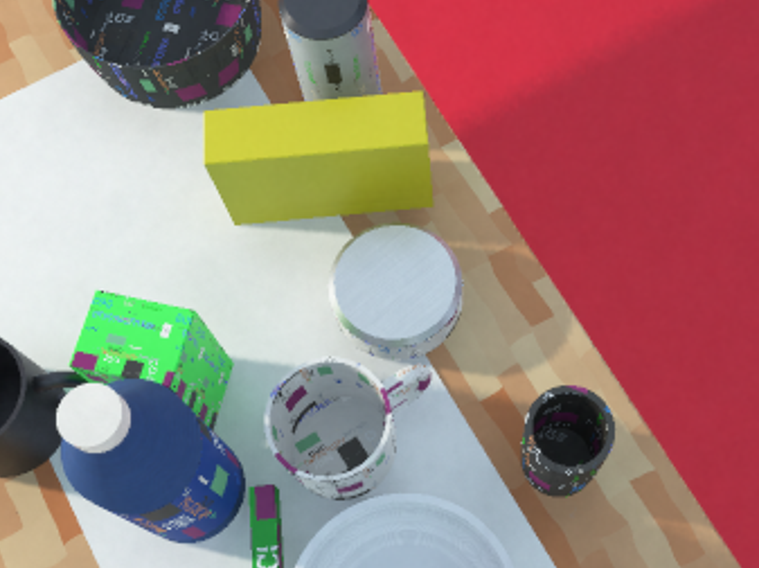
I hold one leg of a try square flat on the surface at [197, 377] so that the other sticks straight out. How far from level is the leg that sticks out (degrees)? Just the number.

0

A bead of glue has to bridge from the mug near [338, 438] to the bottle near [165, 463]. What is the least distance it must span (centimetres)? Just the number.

2.7

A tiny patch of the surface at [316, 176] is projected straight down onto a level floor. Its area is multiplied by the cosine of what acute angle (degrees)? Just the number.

90

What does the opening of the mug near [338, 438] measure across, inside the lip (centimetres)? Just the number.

6.6

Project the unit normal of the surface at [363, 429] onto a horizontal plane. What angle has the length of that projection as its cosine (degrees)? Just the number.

90

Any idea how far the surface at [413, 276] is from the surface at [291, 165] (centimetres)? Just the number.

10.1

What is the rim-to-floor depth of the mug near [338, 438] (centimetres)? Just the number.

7.0

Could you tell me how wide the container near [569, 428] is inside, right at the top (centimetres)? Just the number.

4.2

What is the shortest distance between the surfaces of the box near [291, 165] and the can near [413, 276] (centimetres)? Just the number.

2.3

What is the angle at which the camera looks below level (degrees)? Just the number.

68

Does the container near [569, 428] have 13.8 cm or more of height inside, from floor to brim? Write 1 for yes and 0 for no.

0

